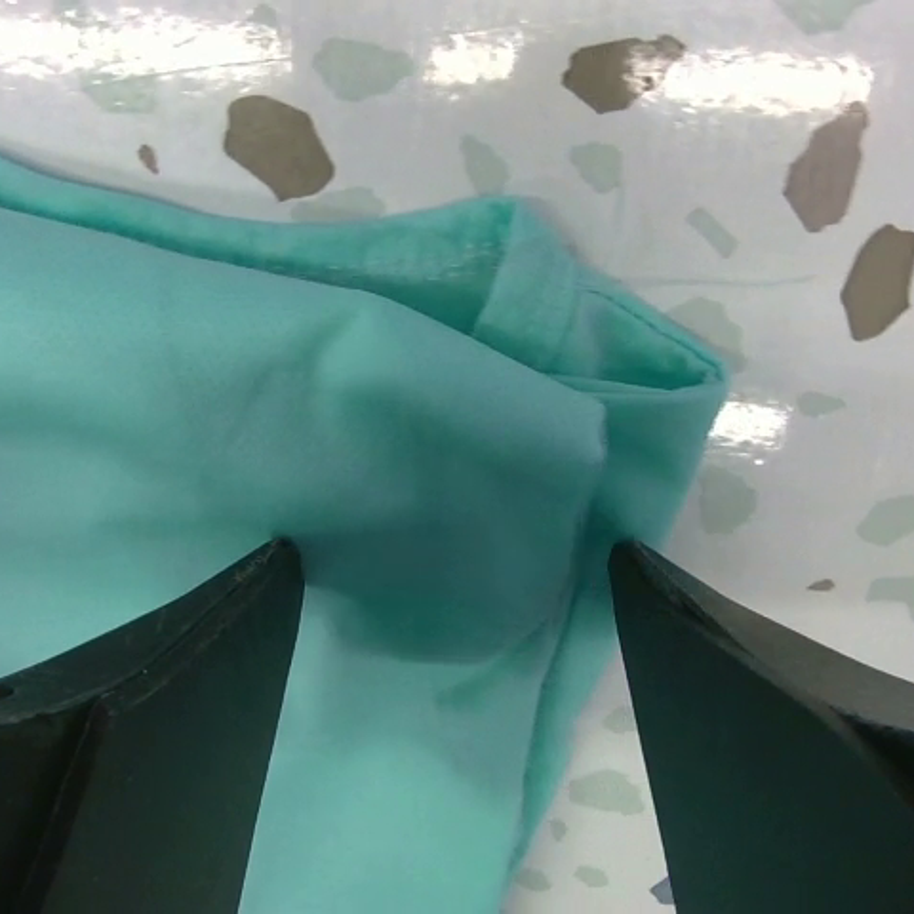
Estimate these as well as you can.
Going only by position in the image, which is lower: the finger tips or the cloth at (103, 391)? The finger tips.
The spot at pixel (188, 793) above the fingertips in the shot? No.
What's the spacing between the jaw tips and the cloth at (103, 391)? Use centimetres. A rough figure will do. 7 cm.
